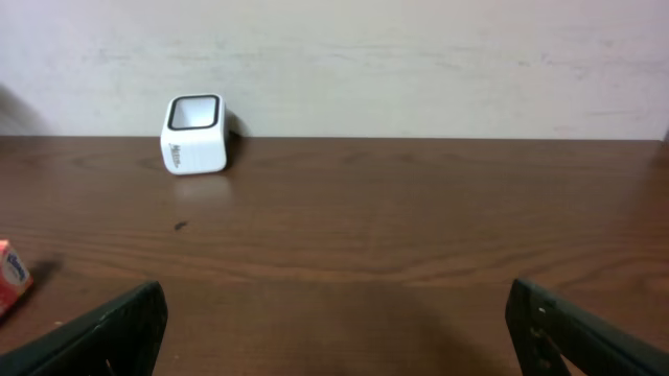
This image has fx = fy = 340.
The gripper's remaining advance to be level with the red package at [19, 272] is 17.1 cm.
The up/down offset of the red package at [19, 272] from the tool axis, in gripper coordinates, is 12.6 cm down.
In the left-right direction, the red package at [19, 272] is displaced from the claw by 28.4 cm left.
